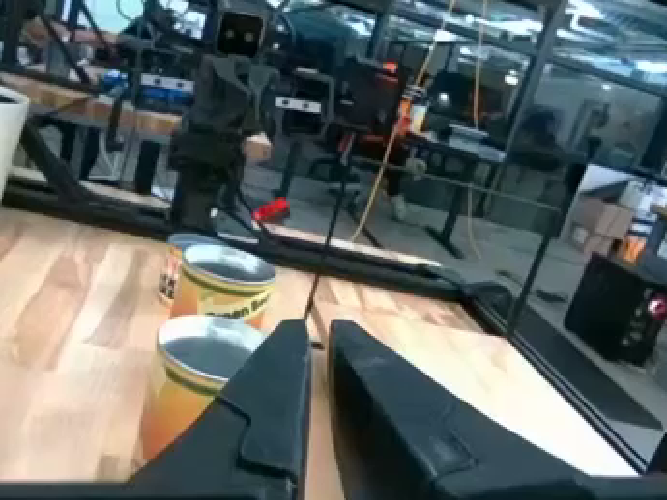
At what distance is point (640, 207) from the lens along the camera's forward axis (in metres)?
3.900

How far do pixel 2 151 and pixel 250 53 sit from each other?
0.256m

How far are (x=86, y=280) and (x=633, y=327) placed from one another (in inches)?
143.91

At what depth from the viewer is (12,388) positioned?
1.192ft

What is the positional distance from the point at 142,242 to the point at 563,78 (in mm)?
4602

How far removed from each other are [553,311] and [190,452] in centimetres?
435.0

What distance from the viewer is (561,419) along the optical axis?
0.526m

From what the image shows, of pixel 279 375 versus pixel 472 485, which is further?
pixel 279 375

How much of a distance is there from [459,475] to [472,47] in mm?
4618

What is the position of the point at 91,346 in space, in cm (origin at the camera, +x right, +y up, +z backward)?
(-17.3, -6.9, -43.5)

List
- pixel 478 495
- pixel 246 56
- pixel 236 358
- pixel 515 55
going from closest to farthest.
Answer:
pixel 478 495 → pixel 236 358 → pixel 246 56 → pixel 515 55

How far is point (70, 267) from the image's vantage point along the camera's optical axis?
54.2 centimetres

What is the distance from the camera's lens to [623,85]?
4682mm

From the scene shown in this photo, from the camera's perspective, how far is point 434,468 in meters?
0.062

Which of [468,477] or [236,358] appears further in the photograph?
[236,358]

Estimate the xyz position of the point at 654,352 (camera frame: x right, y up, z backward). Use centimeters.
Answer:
(186.3, -60.0, -388.1)

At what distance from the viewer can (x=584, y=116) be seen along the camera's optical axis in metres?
4.719

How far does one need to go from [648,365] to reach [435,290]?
3403 millimetres

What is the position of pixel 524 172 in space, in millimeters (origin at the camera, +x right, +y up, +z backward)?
(1288, 527, -4450)

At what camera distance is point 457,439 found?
68 millimetres

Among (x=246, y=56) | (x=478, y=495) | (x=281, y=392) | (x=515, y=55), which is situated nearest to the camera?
(x=478, y=495)

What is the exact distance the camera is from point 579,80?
15.392 feet

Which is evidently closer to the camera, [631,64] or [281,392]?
[281,392]
